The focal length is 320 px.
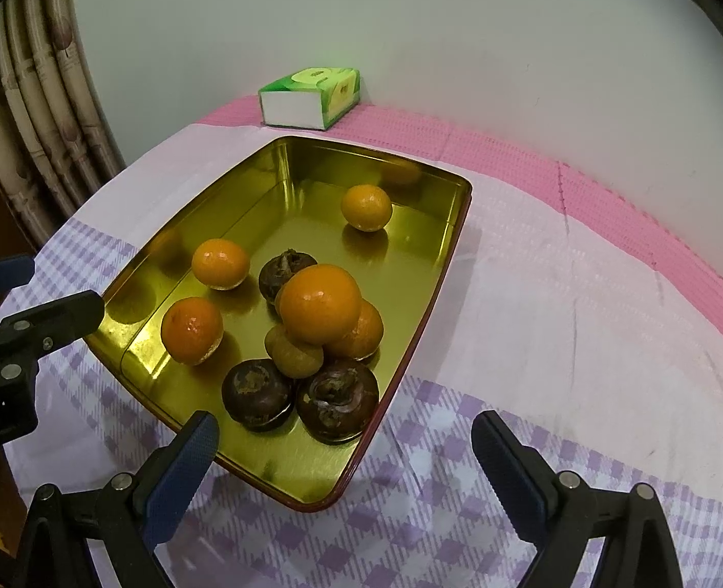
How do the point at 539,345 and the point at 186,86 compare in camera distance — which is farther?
the point at 186,86

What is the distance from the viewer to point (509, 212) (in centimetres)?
28.0

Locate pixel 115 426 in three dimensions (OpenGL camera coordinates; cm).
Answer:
(-16.0, -8.2, -14.5)

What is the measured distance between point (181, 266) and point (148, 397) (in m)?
0.100

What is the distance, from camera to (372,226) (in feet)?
0.763

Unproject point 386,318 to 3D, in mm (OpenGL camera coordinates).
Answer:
(16, -15, -200)

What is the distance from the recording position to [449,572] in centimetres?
10.9

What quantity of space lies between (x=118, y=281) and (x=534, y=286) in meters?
0.298

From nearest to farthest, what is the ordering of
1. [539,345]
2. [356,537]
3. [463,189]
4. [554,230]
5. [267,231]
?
1. [356,537]
2. [539,345]
3. [463,189]
4. [267,231]
5. [554,230]

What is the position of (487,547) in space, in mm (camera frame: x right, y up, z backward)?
(69, -130, -116)

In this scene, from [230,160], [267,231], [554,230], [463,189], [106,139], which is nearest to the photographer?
[463,189]

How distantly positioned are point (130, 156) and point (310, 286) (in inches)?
43.20

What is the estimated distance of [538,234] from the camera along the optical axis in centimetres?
26.4

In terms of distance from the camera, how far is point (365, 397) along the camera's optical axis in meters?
0.146

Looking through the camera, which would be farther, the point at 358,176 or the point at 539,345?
the point at 358,176

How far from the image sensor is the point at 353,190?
233 mm

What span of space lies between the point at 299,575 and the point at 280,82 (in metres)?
0.497

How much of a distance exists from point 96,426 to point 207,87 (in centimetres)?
65.8

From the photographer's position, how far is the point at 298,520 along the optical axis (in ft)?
0.413

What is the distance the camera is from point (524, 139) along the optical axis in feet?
1.232

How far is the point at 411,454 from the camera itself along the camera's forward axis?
14.9 cm

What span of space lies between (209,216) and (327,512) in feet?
0.714

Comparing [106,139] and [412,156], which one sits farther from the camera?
[106,139]
